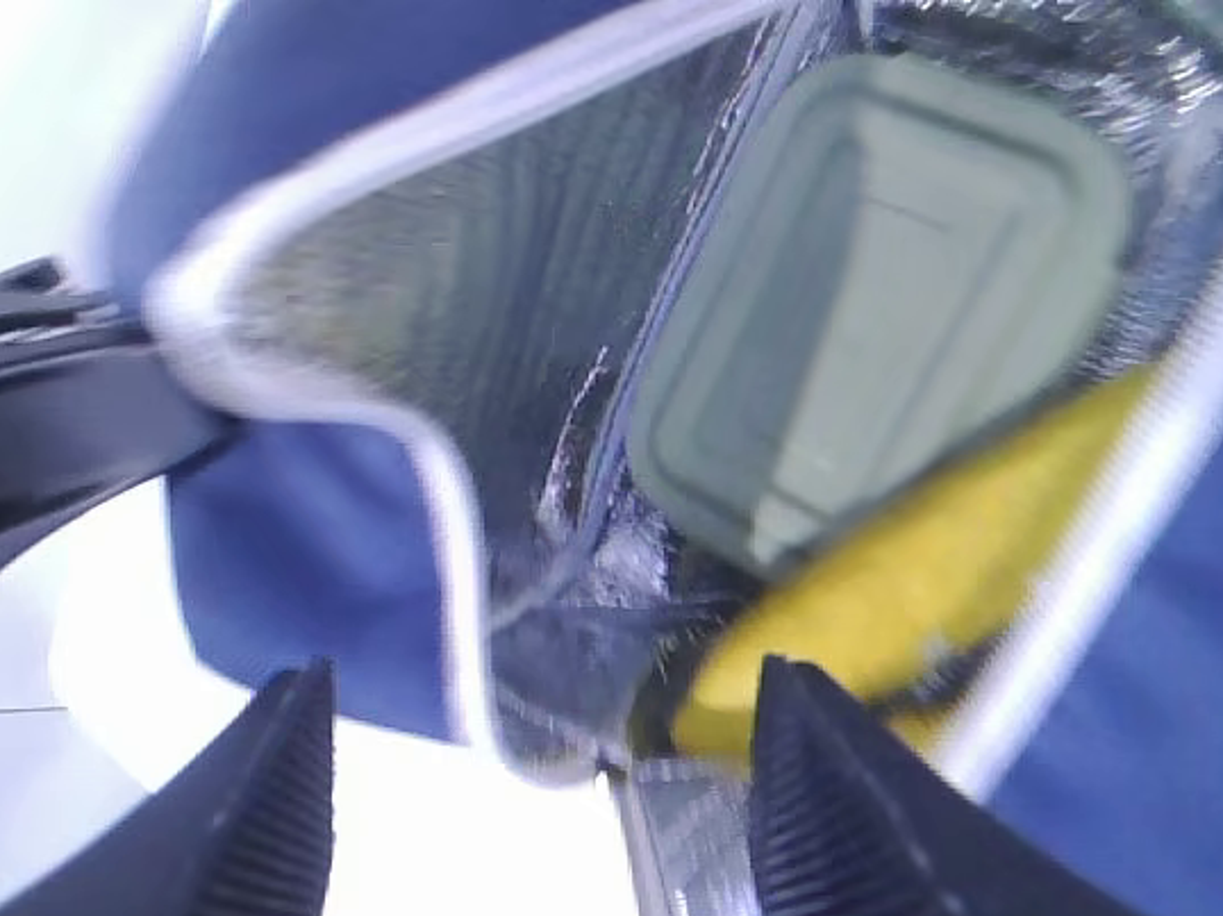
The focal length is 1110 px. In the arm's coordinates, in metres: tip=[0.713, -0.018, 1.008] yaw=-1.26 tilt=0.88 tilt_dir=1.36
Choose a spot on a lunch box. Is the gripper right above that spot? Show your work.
Lunch box: at (880, 294)
Spot straight below the gripper: (1128, 594)
Error right in the picture: about -0.062 m
Error up in the picture: about 0.076 m
Picture right, in the arm's axes = (cos(yaw), sin(yaw)) = (cos(-1.26), sin(-1.26)) = (0.306, -0.952)
Picture up, in the arm's axes = (-sin(yaw), cos(yaw)) = (0.952, 0.306)
Move = error right * picture right + error up * picture up = -0.062 * (0.306, -0.952) + 0.076 * (0.952, 0.306) = (0.053, 0.082) m
Goal = tip + move = (0.713, -0.018) + (0.053, 0.082) = (0.766, 0.064) m
Distance to move = sqrt(0.053^2 + 0.082^2) = 0.098 m
Lined up (within 0.02 m)? 0.098 >= 0.02, so no
